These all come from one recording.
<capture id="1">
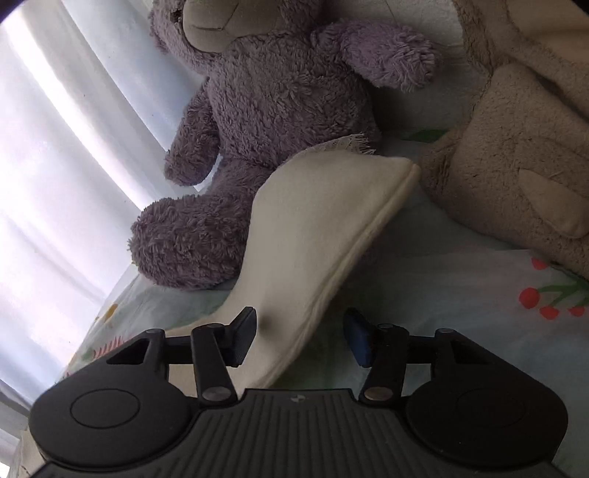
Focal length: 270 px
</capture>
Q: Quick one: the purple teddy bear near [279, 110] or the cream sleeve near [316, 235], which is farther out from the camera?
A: purple teddy bear
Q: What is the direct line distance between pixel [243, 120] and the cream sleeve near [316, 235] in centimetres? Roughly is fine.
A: 16
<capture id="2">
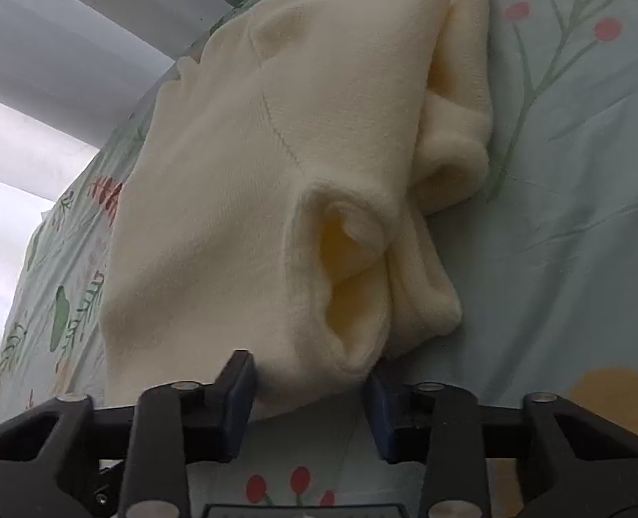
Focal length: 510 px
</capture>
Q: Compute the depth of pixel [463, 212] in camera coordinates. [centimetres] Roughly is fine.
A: 18
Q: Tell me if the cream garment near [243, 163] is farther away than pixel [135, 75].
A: no
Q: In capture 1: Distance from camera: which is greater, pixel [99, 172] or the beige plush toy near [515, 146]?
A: pixel [99, 172]
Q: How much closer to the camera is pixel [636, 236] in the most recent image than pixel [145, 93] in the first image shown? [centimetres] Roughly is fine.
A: 22
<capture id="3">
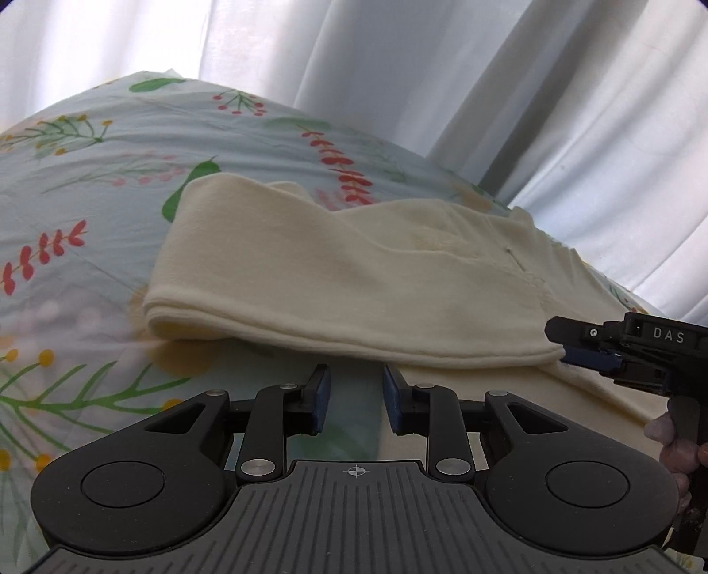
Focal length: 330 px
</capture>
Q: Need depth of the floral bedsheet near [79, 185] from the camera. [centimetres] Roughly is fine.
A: 19
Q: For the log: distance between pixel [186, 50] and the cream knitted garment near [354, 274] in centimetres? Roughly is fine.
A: 48
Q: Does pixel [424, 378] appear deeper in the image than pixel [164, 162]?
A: no
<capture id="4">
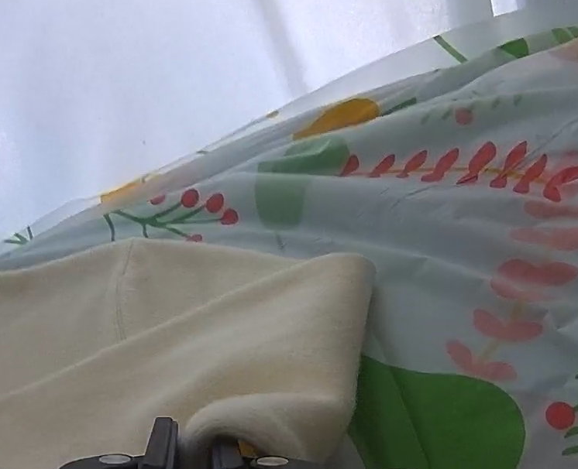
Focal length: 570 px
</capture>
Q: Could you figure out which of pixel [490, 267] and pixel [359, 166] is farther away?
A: pixel [359, 166]
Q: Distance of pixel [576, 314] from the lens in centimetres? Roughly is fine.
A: 19
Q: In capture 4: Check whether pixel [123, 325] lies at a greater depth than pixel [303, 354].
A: yes
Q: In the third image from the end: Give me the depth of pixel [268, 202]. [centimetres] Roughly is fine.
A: 17
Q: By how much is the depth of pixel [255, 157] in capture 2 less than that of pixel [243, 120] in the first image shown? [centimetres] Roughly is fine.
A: 5
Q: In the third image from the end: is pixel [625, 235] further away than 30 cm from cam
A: no
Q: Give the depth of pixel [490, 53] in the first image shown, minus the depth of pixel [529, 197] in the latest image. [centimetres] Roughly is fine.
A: -11
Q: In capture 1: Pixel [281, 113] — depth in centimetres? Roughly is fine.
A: 22
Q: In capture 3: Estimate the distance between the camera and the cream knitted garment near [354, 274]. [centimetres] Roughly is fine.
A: 19
